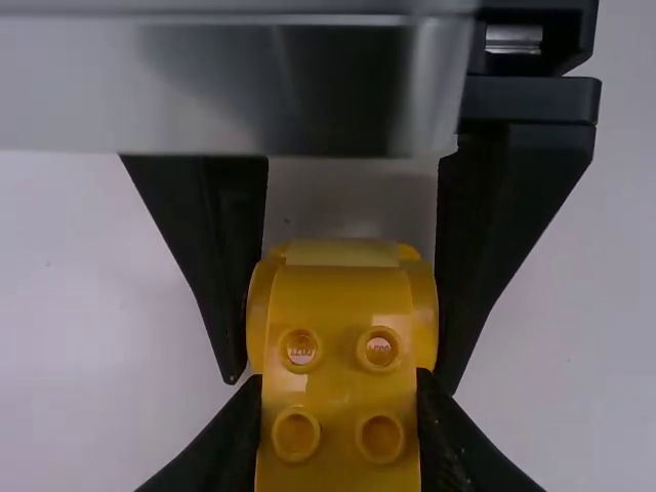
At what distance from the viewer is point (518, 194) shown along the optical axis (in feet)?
0.28

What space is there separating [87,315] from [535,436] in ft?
0.53

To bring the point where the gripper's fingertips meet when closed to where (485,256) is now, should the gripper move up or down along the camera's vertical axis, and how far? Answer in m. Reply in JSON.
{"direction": "up", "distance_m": 0.033}

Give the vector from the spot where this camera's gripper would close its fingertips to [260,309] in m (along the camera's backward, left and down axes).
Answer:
(-0.008, 0.020, -0.019)

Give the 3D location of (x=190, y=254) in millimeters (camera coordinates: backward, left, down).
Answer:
(-98, 36, 1)

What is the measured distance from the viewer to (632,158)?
0.537 feet

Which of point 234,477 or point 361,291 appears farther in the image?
point 361,291

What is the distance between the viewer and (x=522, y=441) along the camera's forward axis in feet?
0.42

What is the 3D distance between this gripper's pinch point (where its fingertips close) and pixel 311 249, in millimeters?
38

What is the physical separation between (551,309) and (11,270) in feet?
0.66

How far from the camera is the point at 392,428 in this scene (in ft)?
0.26

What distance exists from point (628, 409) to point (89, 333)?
0.19m

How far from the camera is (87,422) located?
13.2 centimetres

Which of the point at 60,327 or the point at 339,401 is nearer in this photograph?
the point at 339,401

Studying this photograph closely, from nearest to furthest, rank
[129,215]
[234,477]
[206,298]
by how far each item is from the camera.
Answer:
[234,477]
[206,298]
[129,215]

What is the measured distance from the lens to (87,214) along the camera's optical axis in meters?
0.16

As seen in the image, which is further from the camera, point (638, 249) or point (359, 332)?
point (638, 249)

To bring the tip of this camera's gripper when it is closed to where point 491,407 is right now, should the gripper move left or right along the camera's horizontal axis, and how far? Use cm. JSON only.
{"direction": "right", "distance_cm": 5.1}

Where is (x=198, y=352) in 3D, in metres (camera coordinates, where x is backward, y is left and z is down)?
(-0.139, 0.048, 0.036)

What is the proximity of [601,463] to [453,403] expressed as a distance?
0.09 m

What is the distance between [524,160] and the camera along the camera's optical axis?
8.2cm

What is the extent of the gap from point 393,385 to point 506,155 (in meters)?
0.05

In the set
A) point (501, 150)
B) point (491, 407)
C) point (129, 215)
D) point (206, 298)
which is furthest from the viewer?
point (129, 215)

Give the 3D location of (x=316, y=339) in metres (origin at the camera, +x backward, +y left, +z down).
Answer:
(-0.083, 0.004, 0.019)

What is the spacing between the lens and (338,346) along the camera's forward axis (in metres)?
0.08

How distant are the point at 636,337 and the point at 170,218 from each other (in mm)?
155

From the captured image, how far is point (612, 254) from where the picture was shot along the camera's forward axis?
14.9 cm
